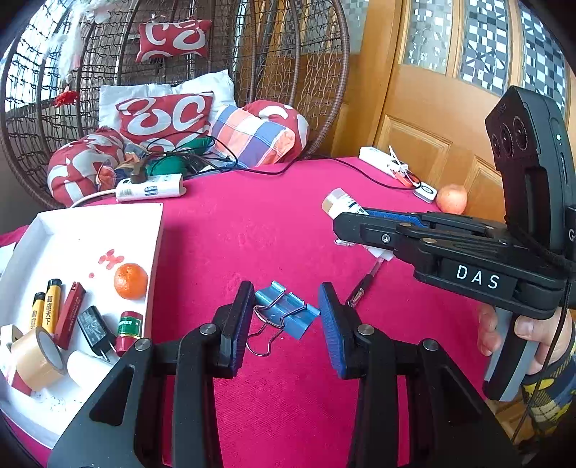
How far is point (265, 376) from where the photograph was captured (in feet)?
0.534

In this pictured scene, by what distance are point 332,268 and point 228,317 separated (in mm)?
207

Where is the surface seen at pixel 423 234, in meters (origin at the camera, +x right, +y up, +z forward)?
(0.068, 0.001, 0.094)

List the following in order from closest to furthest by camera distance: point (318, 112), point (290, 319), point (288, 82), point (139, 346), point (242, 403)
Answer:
1. point (139, 346)
2. point (290, 319)
3. point (242, 403)
4. point (318, 112)
5. point (288, 82)

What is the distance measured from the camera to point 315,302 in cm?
23.2

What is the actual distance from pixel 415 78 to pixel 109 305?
842 mm

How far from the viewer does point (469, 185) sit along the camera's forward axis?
0.436m

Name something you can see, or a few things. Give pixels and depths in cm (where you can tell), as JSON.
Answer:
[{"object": "white tray", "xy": [155, 230]}, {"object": "apple", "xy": [452, 199], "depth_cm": 41.2}, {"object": "blue binder clip", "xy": [286, 312], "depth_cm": 10.6}]

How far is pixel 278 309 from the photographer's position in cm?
10.7

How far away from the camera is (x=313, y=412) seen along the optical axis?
140 mm

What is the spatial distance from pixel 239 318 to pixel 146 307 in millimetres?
123

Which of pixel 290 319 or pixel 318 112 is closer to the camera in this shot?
pixel 290 319

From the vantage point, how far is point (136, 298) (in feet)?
0.601

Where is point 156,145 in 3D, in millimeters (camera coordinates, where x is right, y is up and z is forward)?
(-432, 303, 609)

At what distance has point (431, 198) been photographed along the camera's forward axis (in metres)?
0.471

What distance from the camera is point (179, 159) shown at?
0.484 m

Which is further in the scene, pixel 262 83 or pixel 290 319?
pixel 262 83

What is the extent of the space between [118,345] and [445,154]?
2.468ft
